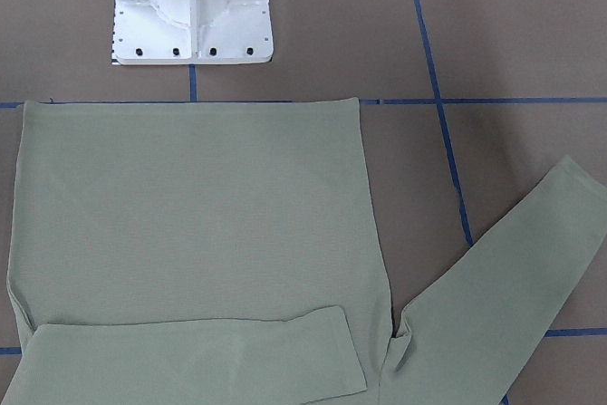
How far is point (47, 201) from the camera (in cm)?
91.4
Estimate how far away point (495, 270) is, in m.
0.895
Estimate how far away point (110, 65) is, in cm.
102.0
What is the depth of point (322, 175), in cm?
95.3
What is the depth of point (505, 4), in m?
1.125
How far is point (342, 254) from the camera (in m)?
0.896
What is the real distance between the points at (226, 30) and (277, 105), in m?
0.168
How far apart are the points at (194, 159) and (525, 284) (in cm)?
51.4
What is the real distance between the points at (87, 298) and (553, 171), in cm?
72.3
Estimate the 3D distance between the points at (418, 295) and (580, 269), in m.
0.246
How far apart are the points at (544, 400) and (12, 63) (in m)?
0.939
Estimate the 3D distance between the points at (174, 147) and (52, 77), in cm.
24.4
